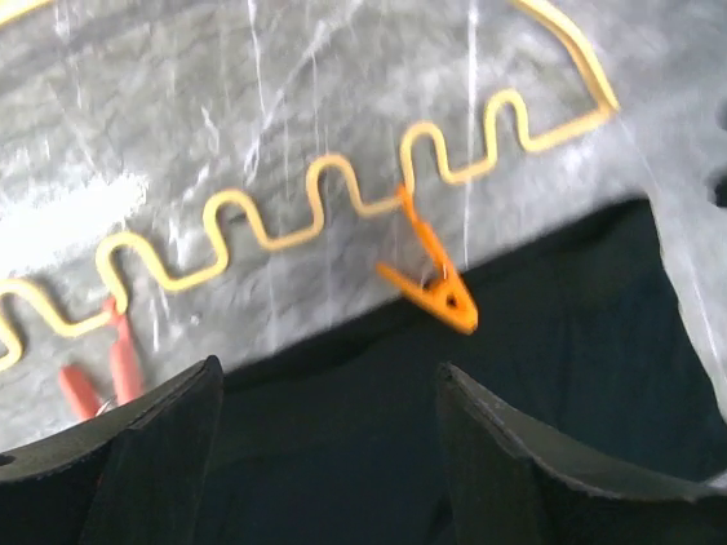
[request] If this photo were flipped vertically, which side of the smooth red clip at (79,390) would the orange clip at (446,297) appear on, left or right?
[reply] right
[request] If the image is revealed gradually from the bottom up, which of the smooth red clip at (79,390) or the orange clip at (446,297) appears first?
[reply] the smooth red clip
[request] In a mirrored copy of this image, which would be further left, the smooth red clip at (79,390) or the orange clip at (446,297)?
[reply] the orange clip
